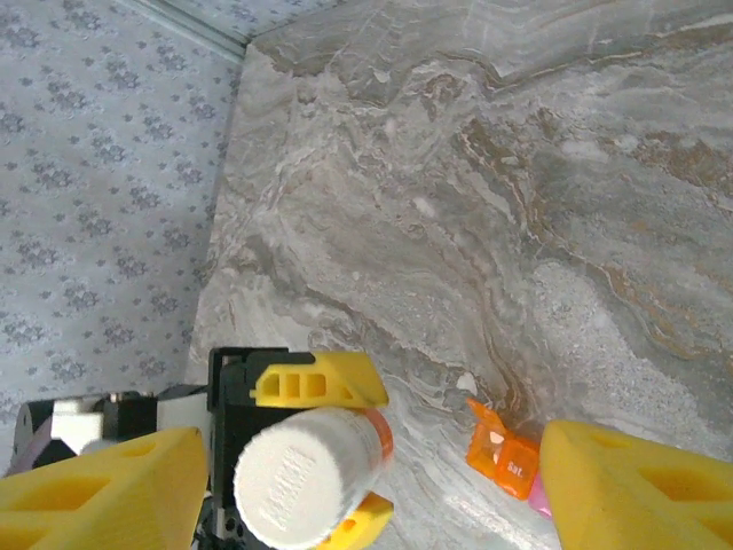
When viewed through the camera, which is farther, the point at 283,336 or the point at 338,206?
the point at 283,336

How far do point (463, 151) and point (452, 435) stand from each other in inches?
10.61

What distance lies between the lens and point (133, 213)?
0.728m

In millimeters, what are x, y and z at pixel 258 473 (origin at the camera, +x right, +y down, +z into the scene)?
(-38, 69, 155)

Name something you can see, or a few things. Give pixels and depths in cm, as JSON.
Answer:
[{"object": "bottle cap", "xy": [301, 474], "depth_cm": 15.1}, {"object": "strip", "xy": [512, 460], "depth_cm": 34.6}]

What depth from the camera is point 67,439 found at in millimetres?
193

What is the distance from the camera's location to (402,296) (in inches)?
18.39

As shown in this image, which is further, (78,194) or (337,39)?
(78,194)

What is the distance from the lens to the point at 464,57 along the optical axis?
447 mm

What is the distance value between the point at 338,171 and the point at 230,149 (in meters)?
0.283

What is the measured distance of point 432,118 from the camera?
0.466 metres

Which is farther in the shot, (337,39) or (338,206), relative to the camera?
(337,39)

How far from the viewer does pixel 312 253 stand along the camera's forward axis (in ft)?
1.884

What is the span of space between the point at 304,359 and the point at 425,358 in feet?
0.811

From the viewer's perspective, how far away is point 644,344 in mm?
315

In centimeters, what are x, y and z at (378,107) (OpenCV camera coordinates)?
(1.2, -19.7, 52.3)

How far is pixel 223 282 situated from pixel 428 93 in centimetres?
43.1

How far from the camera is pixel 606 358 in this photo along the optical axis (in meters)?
0.330
